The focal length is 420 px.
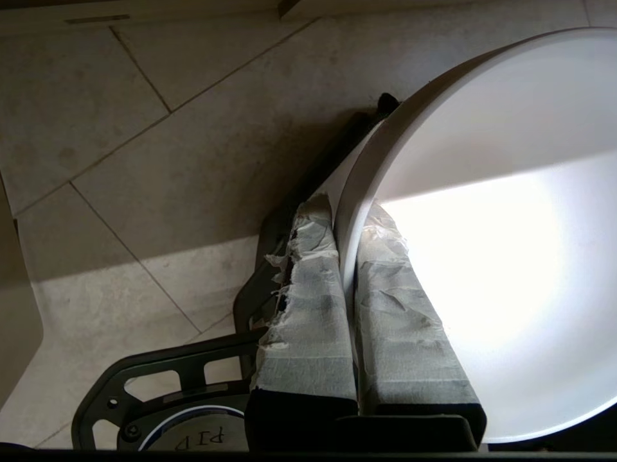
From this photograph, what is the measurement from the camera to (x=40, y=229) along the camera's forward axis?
640 mm

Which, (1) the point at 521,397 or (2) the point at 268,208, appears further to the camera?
(2) the point at 268,208

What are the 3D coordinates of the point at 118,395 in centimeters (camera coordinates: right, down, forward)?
(-12.6, 11.0, 27.3)

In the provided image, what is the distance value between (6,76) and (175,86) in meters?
0.225

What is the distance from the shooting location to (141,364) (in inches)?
11.08

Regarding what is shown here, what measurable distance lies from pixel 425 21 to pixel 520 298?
647 mm

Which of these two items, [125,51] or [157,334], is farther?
[157,334]

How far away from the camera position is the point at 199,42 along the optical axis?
0.626m

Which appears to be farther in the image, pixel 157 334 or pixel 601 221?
pixel 157 334

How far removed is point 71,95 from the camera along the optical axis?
23.65 inches

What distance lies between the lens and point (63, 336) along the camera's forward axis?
27.41 inches

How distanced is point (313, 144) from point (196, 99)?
0.202 m

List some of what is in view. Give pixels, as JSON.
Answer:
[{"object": "dish", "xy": [537, 244]}]

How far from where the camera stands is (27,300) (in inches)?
23.63

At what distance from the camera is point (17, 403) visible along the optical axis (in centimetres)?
70.8

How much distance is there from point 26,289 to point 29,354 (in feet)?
0.305

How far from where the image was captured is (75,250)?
662 mm

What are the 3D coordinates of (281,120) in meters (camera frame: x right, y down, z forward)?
(-0.045, -0.181, 0.688)
